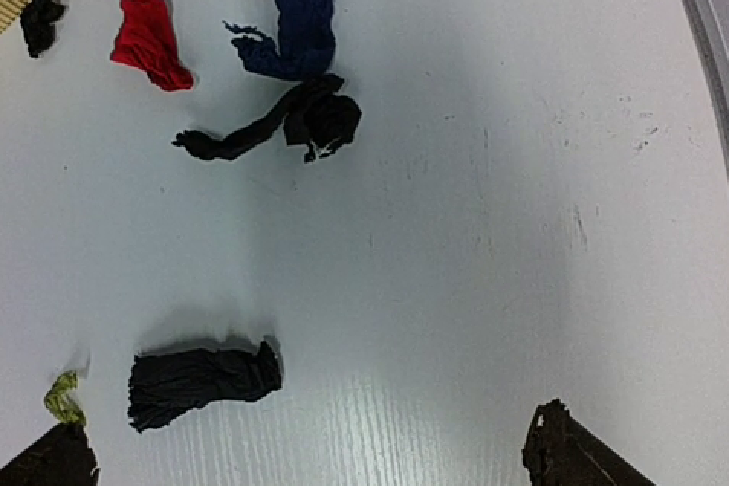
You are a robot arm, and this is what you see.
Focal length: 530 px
**Question:** If the frame stays fixed, which way must the picture move to put the black scrap at (x=202, y=384) in the centre, left or right?
**Answer:** right

**Question:** To move the black scrap at (x=202, y=384) away from the middle of the image, do I slide it left or right?
**Answer:** left

**Question:** A robot computes the horizontal offset from the navy scrap at (x=295, y=5) to the red scrap at (x=149, y=29) in image pixels, with x increasing rightward. Is that offset positive or negative?
**Answer:** negative

**Question:** If you reflected this image in a mirror held along its side edge, would the reflection show the navy scrap at (x=295, y=5) to the left or right of the red scrap at (x=149, y=29)?
**Answer:** left

